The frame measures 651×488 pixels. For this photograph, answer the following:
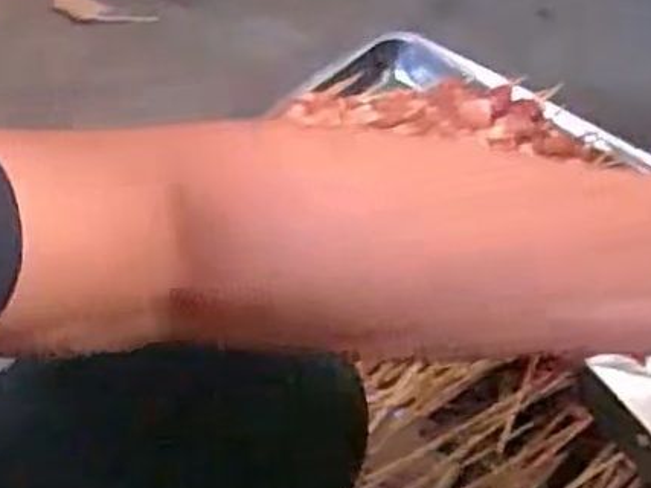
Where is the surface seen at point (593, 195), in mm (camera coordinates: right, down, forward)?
(83, -15, 323)

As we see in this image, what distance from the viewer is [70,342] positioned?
1.028 ft

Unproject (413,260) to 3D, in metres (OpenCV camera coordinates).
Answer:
(0.027, 0.005, 0.326)

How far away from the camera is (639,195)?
0.322m

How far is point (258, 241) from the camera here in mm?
316

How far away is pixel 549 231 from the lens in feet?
1.064

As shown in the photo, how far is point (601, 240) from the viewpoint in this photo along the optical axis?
0.323m

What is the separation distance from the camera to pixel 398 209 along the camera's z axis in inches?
12.70

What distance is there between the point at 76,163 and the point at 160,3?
48.80 inches

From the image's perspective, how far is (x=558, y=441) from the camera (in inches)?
25.20

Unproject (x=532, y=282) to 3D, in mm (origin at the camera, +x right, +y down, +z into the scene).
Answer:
(65, 12, 328)

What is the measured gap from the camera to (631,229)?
0.321 m

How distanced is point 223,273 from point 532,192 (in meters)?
0.101

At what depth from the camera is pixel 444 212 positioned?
32.4cm
